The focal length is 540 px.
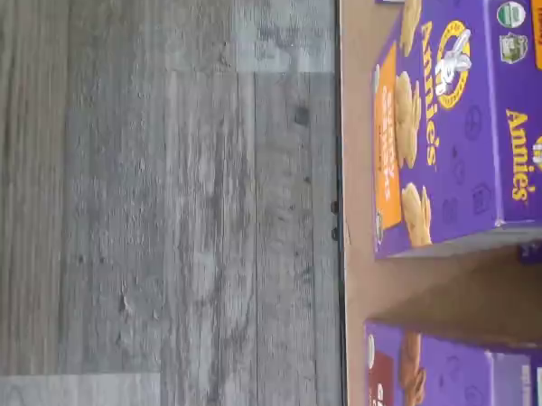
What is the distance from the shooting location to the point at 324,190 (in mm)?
452

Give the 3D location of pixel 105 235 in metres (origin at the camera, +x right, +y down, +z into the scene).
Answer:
(-0.135, 0.026, 0.447)

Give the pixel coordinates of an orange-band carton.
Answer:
(455,127)

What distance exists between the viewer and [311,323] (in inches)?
17.18

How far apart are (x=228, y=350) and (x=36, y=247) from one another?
0.576 ft

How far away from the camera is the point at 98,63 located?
0.467 meters

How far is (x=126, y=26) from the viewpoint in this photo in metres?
0.472

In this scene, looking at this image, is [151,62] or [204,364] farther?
[151,62]

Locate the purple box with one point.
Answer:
(428,375)

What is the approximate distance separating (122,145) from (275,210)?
138 millimetres

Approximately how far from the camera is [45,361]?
43.3 centimetres

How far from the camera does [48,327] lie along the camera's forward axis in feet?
1.433

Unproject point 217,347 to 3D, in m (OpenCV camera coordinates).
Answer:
(-0.043, 0.116, 0.434)

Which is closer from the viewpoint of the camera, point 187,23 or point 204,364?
point 204,364

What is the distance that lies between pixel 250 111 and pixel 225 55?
0.053 meters

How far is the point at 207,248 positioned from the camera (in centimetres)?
44.5

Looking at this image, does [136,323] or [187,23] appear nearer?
[136,323]

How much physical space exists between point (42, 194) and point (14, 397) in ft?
0.530

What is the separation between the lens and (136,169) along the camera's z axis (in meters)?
0.455

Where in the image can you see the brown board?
(356, 218)
